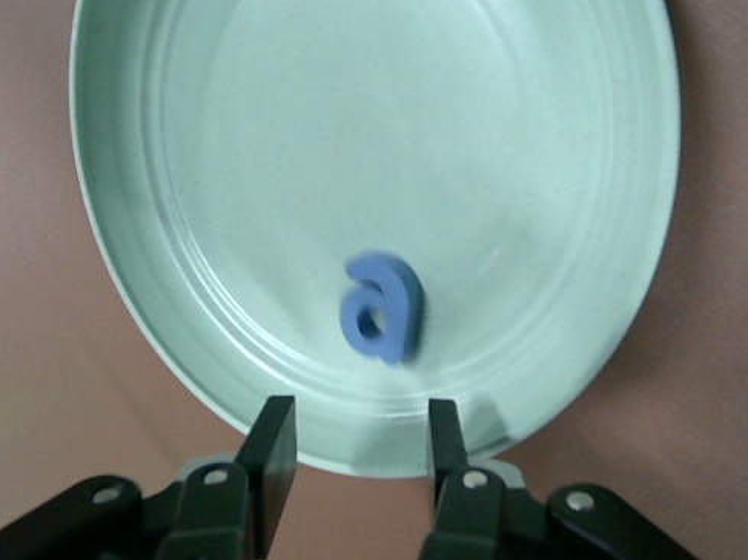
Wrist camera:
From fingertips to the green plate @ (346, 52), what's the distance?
That's about 0.115 metres.
